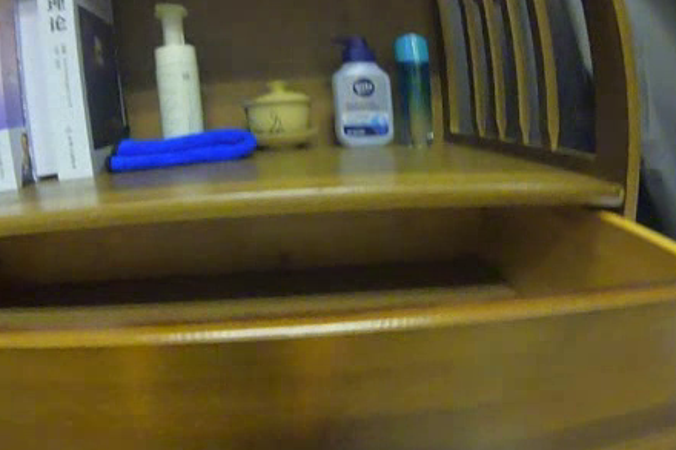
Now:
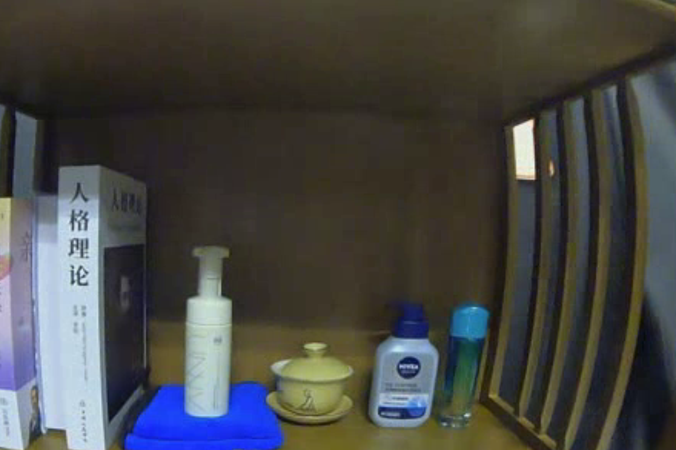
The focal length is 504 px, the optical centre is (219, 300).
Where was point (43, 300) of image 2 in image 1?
[28, 59]
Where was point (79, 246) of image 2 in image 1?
[55, 3]
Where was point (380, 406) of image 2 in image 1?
[345, 126]
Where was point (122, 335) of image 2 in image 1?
[100, 85]
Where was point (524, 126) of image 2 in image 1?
out of view
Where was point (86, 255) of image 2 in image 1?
[63, 9]
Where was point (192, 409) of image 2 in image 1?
[170, 135]
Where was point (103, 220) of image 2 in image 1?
out of view
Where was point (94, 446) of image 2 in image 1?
[82, 170]
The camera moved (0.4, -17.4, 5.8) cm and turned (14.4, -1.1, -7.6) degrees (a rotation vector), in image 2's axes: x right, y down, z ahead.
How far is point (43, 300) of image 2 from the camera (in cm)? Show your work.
Same point in image 1: (28, 59)
Lens distortion: too large to triangulate
Depth ≈ 41.1 cm
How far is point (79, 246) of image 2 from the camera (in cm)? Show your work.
Same point in image 1: (55, 3)
Lens distortion: too large to triangulate
Depth ≈ 37.8 cm
